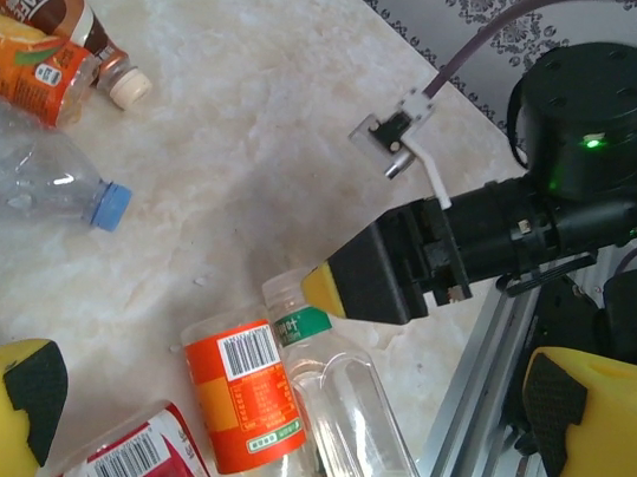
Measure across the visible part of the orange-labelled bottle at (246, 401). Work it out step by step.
Real size ≈ 5.4 cm
Endpoints: (202, 416), (291, 387)
Size in pixels = √((291 - 202)² + (416 - 387)²) = 94 px
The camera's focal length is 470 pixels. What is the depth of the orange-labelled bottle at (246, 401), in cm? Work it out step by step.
Distance from the camera = focal length · real size / size in pixels = 470 · 5.4 / 94 = 27.0 cm
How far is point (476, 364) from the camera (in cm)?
41.9
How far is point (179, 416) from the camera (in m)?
0.247
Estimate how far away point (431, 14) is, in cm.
64.9
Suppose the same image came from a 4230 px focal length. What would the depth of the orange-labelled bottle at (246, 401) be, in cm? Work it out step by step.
Distance from the camera = focal length · real size / size in pixels = 4230 · 5.4 / 94 = 243.0 cm
